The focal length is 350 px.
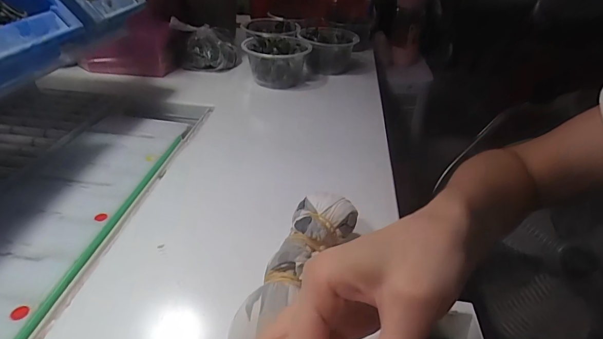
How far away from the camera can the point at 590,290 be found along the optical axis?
736mm

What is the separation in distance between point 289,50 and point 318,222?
39.7cm

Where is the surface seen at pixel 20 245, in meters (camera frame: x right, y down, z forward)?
(-0.230, 0.062, 0.287)

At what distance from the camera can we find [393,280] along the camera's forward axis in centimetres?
14.8

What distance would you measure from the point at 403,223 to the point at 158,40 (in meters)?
0.540

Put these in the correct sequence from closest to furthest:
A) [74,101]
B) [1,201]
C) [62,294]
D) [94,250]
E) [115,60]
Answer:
[62,294]
[94,250]
[1,201]
[74,101]
[115,60]

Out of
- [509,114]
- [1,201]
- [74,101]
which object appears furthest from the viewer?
[509,114]

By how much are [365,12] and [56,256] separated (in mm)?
771

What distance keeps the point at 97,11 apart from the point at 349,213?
33.2cm

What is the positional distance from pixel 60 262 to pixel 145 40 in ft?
1.280

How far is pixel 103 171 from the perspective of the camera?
37.5 cm

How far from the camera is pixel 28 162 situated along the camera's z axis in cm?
38.8

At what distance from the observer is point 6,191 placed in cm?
34.7

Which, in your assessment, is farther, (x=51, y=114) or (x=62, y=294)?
(x=51, y=114)

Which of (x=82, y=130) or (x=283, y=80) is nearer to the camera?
(x=82, y=130)

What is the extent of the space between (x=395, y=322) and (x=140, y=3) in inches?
18.99

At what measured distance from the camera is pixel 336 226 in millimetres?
290

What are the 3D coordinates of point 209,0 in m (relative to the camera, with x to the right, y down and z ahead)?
(-0.227, -0.416, 0.868)

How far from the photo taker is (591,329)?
29.49 inches

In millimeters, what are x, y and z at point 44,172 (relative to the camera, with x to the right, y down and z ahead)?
(-270, 4, 370)

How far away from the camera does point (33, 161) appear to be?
39.1 centimetres

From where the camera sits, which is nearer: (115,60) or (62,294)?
(62,294)

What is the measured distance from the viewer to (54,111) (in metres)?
0.476
